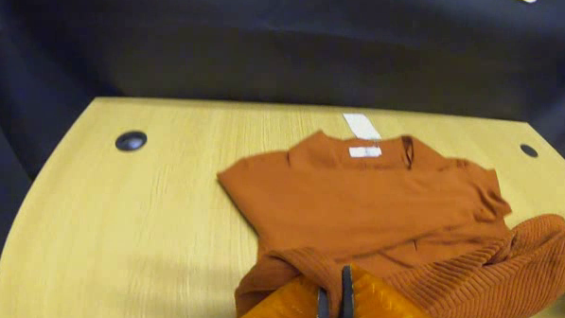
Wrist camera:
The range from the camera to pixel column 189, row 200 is 341 millimetres.
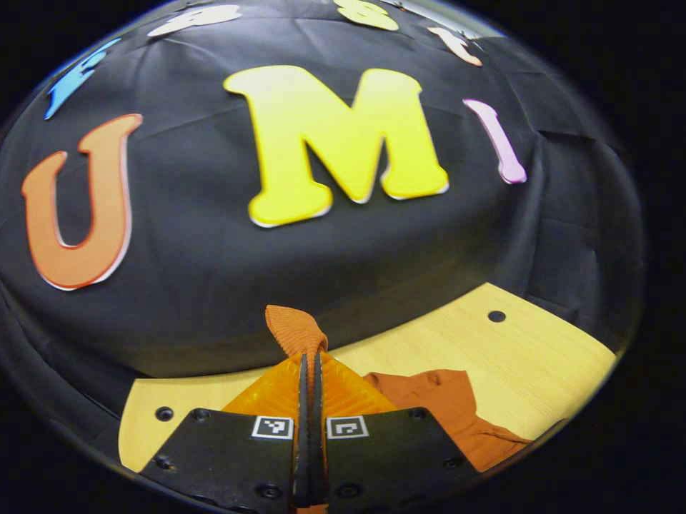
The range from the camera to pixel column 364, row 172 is 314 millimetres.
